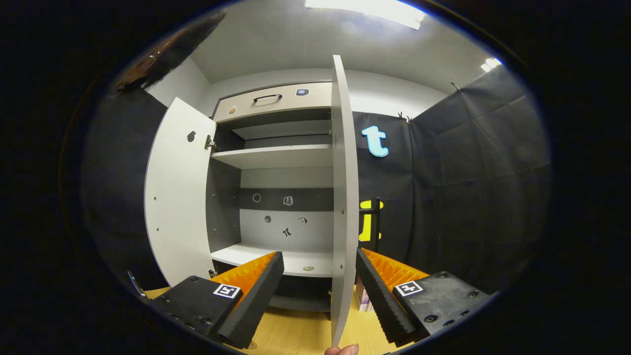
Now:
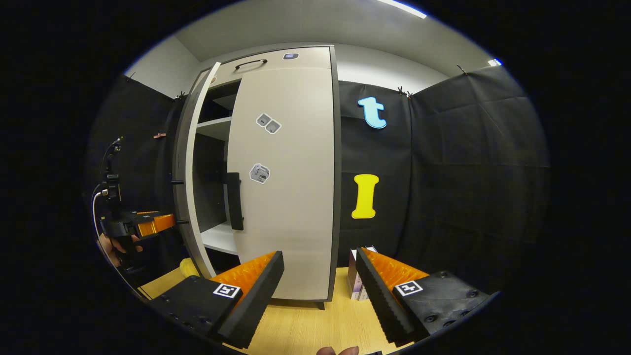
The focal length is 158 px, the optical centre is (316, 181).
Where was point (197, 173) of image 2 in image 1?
[217, 197]
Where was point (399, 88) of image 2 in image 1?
[399, 114]
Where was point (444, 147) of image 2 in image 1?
[443, 168]
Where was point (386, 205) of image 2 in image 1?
[391, 228]
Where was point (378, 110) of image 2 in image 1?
[381, 139]
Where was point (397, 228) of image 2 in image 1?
[403, 248]
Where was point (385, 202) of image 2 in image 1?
[390, 225]
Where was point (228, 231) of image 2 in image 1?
[243, 250]
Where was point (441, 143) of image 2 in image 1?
[440, 165]
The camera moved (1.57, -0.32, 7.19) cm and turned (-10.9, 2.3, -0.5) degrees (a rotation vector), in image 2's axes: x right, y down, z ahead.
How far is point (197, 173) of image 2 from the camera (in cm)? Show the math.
Same point in image 1: (217, 197)
Lens distortion: too large to triangulate
Depth by eye ≈ 46.2 cm
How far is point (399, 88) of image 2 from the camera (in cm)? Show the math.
Same point in image 1: (399, 114)
Lens distortion: too large to triangulate
Depth by eye ≈ 97.4 cm
